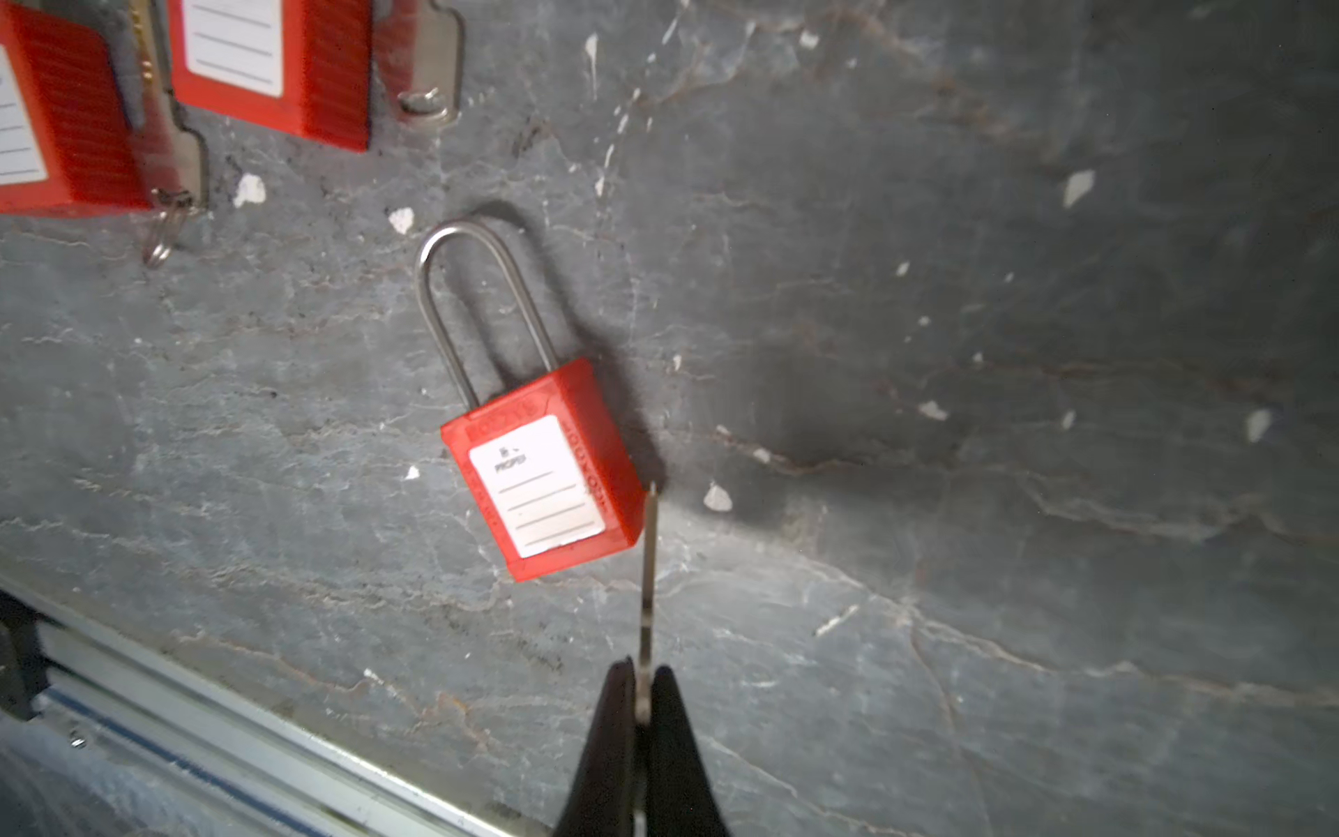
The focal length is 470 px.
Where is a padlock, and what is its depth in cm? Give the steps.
Position in the image: (537, 446)
Endpoints: (443, 224), (583, 562)
Span in pixels = sqrt((583 - 443)^2 + (562 - 224)^2) = 366 px
Physical span ≈ 9.0 cm
Depth = focal length * physical span / span in pixels = 470 * 9.0 / 366 = 11.6 cm
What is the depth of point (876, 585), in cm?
12.5
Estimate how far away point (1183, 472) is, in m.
0.101
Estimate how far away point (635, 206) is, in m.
0.113
